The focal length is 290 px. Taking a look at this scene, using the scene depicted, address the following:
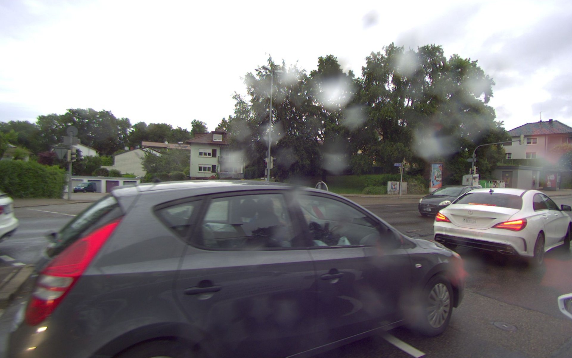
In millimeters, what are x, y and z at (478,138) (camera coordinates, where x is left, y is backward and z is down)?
(-23849, -36719, -5126)

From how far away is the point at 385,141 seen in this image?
32476 millimetres

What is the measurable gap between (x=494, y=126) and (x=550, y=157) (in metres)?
22.9

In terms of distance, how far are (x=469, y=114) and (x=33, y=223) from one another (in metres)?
41.1

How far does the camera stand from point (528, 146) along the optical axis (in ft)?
200

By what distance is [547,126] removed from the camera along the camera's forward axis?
2319 inches

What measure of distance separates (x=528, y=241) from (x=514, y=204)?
26.2 inches

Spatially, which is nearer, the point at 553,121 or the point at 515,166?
the point at 515,166

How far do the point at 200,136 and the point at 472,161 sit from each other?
42158 millimetres

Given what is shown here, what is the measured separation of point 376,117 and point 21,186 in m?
32.2

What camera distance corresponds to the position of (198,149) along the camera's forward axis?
5281cm

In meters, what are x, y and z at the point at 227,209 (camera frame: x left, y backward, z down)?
(0.67, -3.20, 0.29)

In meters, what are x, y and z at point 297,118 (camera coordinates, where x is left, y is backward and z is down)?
(-1.33, -40.53, -8.34)

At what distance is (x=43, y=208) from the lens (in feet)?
17.4

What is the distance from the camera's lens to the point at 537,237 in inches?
217

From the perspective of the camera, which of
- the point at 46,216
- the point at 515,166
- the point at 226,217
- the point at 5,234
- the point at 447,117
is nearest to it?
the point at 226,217

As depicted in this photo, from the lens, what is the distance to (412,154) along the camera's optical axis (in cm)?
3584

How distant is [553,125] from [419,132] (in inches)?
1756

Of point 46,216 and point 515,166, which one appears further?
point 515,166

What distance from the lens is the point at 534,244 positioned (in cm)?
510

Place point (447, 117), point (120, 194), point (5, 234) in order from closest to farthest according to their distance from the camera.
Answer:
point (120, 194) < point (5, 234) < point (447, 117)

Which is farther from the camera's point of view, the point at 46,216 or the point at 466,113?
the point at 466,113

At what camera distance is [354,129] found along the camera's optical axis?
115ft
